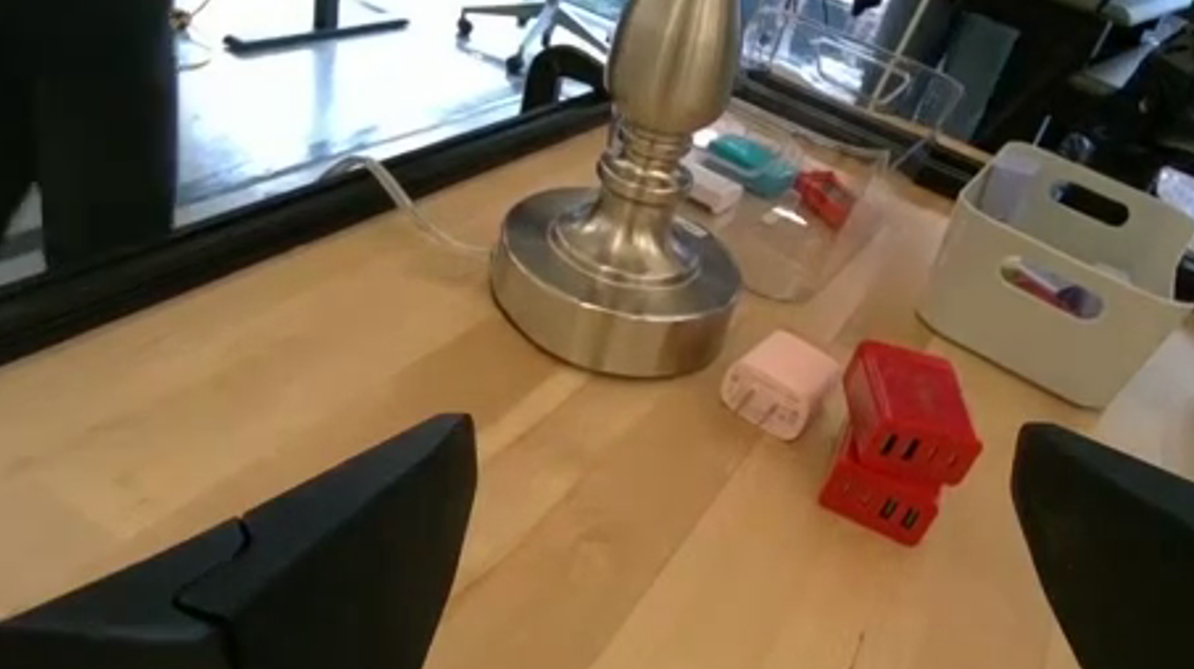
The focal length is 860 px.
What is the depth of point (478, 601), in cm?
28.7
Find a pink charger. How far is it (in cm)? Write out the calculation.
Pixel: (778, 380)
Endpoints: (743, 356), (817, 408)
Apparent size = sqrt((817 - 743)**2 + (408 - 356)**2) = 90 px
Physical size ~ 4.1 cm
Distance from the camera = focal length * physical size / apparent size = 860 * 4.1 / 90 = 39.2 cm
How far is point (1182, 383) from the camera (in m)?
0.56
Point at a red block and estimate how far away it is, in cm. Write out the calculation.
Pixel: (921, 443)
Endpoints: (847, 401), (971, 428)
Apparent size = sqrt((971 - 847)**2 + (428 - 401)**2) = 127 px
Physical size ~ 5.2 cm
Distance from the camera = focal length * physical size / apparent size = 860 * 5.2 / 127 = 35.2 cm
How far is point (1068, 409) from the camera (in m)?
0.50
